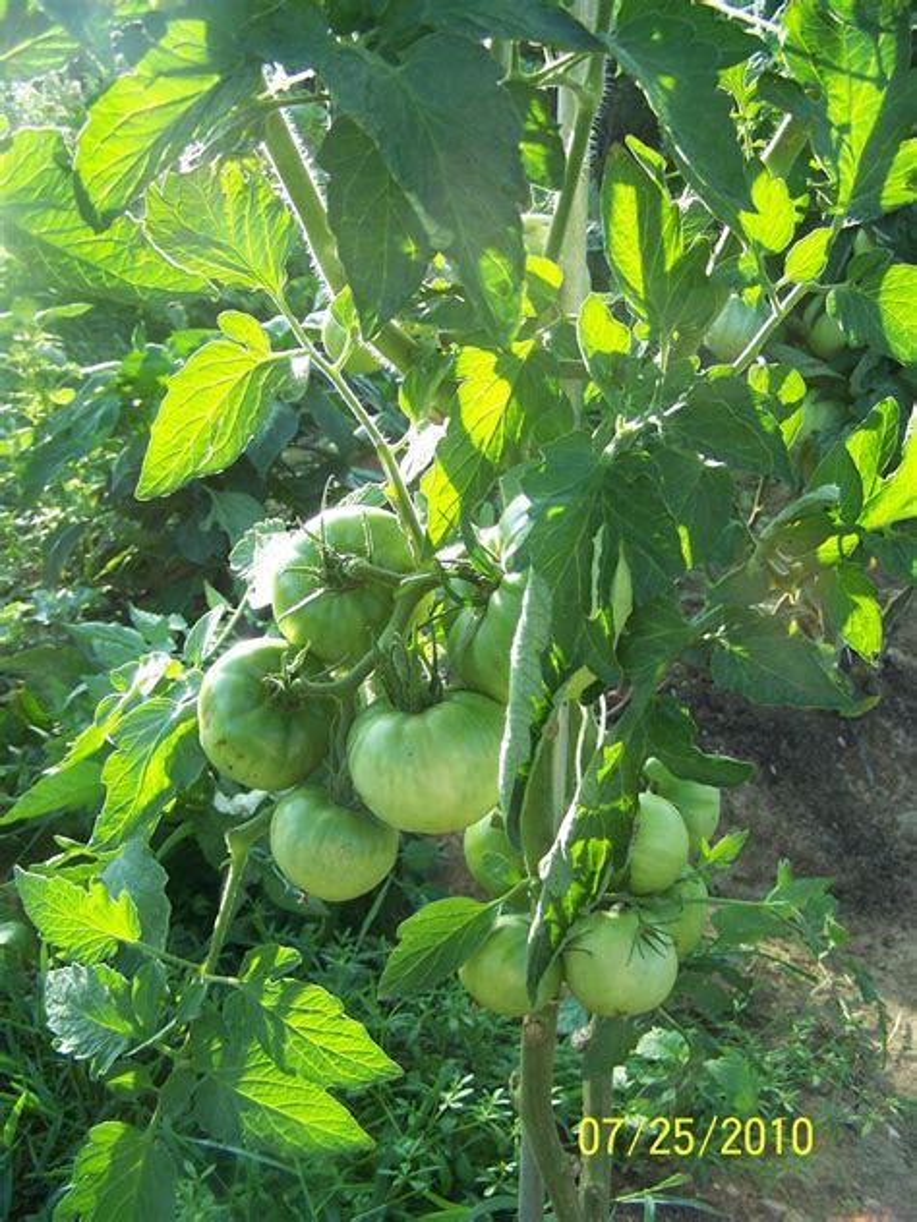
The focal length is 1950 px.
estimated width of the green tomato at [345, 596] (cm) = 7.8
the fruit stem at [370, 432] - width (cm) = 0.6
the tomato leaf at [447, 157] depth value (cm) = 71.4
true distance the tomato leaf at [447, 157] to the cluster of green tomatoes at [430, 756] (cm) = 31.8
